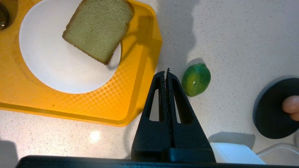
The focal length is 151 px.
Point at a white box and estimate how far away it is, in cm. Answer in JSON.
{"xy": [233, 152], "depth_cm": 39.6}
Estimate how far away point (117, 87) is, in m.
0.37
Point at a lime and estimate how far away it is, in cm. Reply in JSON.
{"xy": [196, 80], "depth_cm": 33.8}
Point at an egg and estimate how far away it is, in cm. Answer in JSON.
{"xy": [291, 108], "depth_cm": 41.9}
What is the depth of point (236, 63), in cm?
40.1
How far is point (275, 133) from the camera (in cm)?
47.9
